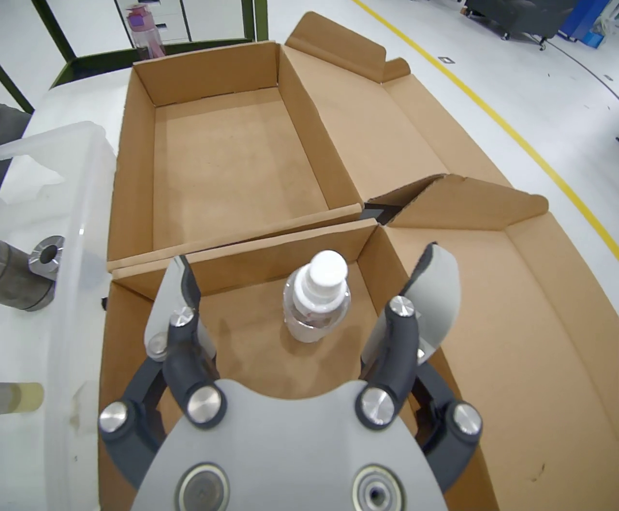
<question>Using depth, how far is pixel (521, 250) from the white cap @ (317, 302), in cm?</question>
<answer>about 30 centimetres</answer>
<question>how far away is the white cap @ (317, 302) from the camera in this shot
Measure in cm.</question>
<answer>about 11 centimetres</answer>
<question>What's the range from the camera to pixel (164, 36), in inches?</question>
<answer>about 54 inches</answer>
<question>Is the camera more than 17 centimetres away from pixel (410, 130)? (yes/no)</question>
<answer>yes</answer>
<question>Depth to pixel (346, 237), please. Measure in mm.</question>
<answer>about 197 millimetres</answer>
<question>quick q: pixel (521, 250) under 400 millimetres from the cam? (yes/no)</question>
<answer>yes</answer>
